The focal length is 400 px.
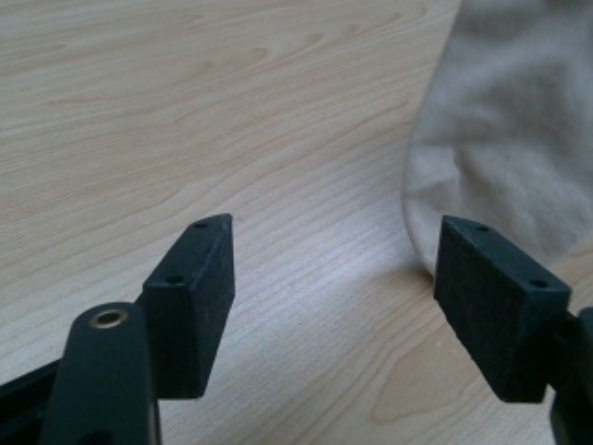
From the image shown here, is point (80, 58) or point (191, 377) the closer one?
point (191, 377)

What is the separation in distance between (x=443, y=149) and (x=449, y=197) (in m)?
0.021

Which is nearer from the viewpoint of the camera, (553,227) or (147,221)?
(553,227)

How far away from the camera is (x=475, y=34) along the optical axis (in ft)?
0.498

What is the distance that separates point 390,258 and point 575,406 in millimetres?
120

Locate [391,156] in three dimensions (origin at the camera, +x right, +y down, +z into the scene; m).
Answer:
(0.053, -0.037, 0.225)

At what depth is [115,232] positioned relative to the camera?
0.176 meters

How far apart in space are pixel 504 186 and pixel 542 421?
88mm

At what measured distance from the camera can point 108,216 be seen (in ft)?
0.592

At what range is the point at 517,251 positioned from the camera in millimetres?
82

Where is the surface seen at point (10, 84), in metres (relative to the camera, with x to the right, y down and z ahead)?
(-0.165, -0.080, 0.230)

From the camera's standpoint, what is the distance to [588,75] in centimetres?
13.7

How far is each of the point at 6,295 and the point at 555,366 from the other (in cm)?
17.7

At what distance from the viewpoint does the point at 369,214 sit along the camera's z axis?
7.77 inches

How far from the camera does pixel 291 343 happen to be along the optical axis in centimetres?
15.3

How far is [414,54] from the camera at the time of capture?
0.298 m

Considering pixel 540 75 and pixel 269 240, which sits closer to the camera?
pixel 540 75

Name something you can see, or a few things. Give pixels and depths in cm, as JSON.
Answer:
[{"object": "sock", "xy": [543, 119], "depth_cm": 14.8}]
